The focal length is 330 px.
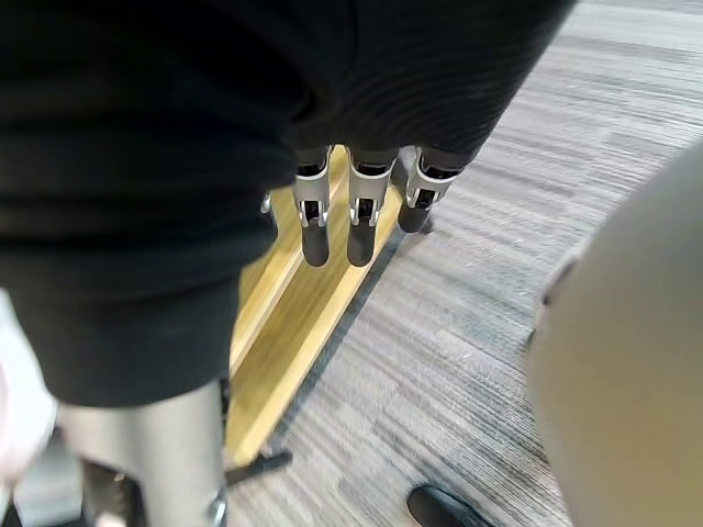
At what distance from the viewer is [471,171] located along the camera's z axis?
62.2cm

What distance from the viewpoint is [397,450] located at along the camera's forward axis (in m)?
0.562

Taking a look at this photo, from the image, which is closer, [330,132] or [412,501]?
[330,132]

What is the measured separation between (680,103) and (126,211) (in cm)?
76.8

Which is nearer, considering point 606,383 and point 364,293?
point 606,383

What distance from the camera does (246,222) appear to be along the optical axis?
54 millimetres

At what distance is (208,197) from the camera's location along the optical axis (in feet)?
0.155

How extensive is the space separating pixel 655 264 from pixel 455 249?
49.6 cm

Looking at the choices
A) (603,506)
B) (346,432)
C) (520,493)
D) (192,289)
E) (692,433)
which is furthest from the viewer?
(346,432)

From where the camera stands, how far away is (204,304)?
0.177ft

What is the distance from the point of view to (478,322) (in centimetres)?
55.5

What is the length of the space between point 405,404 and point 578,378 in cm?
47.2

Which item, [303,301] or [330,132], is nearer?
[330,132]

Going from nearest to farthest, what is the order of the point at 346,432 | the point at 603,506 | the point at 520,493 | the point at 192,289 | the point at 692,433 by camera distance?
the point at 192,289
the point at 692,433
the point at 603,506
the point at 520,493
the point at 346,432

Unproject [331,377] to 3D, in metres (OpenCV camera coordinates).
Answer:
(-0.021, 0.198, 0.643)

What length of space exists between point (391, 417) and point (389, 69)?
1.974 ft

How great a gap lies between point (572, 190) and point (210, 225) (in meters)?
0.644

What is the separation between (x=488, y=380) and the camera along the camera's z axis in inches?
20.84

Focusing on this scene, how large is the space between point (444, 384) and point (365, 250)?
45.8 centimetres

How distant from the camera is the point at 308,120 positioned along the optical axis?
0.060 m

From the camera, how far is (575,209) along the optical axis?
53.4 centimetres

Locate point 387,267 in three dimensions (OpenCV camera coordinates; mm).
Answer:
(88, -15, 649)

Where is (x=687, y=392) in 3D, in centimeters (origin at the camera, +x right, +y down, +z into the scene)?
(10.7, 3.7, 10.1)
